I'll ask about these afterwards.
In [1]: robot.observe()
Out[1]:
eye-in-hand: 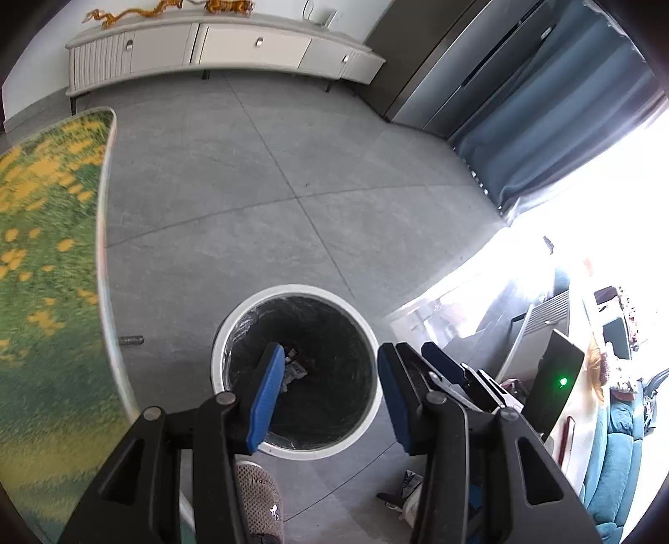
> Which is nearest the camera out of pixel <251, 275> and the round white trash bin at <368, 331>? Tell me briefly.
Going with the round white trash bin at <368, 331>.
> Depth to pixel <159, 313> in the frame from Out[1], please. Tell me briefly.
Approximately 0.491 m.
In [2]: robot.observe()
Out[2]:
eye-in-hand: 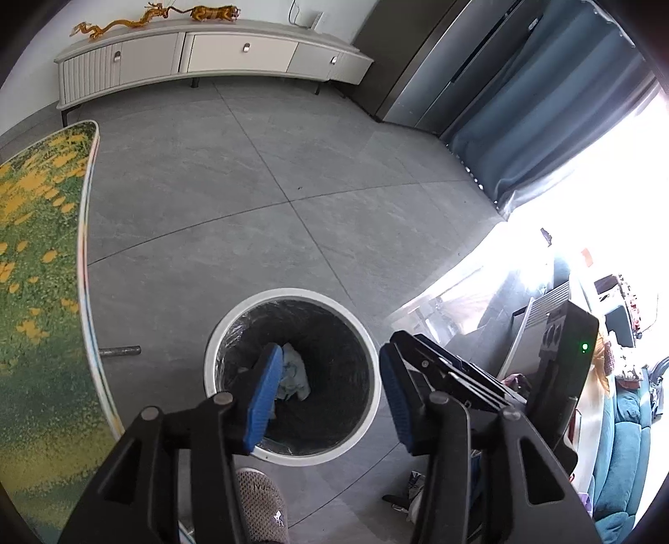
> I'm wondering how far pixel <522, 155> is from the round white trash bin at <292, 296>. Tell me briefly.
~2.080 m
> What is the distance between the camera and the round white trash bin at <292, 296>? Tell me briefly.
0.367 m.
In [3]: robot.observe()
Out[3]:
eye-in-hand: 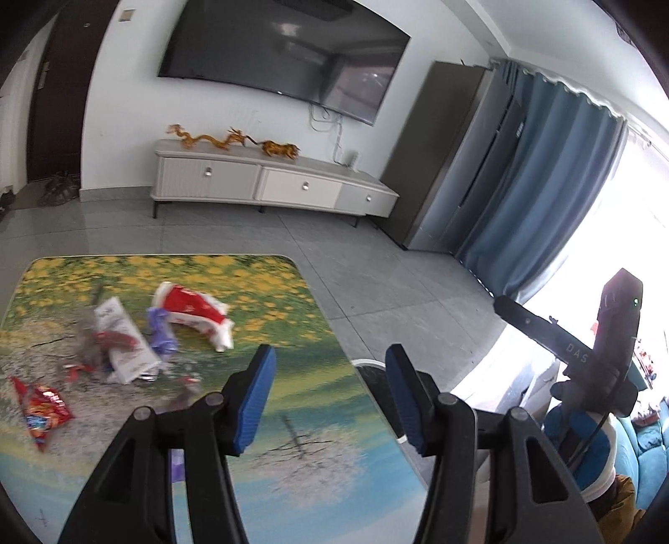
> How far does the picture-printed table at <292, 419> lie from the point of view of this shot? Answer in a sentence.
Its depth is about 0.276 m.
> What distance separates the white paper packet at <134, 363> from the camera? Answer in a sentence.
Its depth is about 0.212 m.
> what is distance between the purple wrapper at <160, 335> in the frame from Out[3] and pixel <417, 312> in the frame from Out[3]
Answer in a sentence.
My estimate is 1.396 m.
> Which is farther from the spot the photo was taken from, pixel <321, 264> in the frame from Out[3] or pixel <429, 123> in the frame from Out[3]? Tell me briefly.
Looks like pixel <429, 123> in the frame from Out[3].
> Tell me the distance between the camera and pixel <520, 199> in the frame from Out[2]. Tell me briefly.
1.589 m from the camera.
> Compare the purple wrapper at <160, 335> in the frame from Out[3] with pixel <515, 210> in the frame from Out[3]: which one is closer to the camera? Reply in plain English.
The purple wrapper at <160, 335> in the frame from Out[3], it seems.
